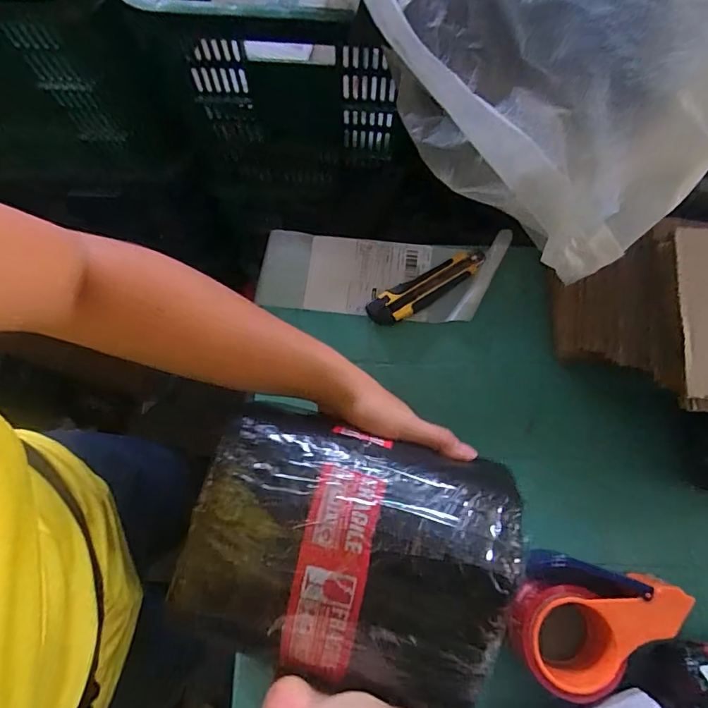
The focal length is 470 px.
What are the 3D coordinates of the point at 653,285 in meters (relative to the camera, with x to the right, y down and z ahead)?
(0.292, -0.067, 0.458)

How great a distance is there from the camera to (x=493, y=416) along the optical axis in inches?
22.11

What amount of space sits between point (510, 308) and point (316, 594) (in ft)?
1.28

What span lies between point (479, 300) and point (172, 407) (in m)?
0.86

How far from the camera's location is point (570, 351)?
20.83 inches

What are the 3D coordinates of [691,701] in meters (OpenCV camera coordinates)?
(0.296, 0.305, 0.413)

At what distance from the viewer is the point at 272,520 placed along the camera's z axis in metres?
0.32

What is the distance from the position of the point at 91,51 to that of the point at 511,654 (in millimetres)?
803

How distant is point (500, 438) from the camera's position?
22.00 inches

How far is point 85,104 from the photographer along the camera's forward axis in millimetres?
625

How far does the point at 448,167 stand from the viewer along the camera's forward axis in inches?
18.38

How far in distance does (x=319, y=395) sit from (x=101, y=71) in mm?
516

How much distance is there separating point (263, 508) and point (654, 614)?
1.253 ft

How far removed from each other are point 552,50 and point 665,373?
0.30 m

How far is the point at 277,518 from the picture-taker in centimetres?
32.1

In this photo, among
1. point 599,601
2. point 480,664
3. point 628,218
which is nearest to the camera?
point 480,664

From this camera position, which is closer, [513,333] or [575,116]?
[575,116]

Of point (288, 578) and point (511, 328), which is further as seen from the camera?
point (511, 328)

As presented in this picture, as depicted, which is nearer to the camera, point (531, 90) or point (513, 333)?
point (531, 90)

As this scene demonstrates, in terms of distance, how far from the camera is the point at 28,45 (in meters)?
0.55

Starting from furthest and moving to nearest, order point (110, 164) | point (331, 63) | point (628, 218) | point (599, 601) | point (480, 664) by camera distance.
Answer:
1. point (110, 164)
2. point (331, 63)
3. point (599, 601)
4. point (628, 218)
5. point (480, 664)

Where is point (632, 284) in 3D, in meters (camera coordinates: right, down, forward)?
(0.282, -0.070, 0.477)

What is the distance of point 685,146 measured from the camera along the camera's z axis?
0.30 metres
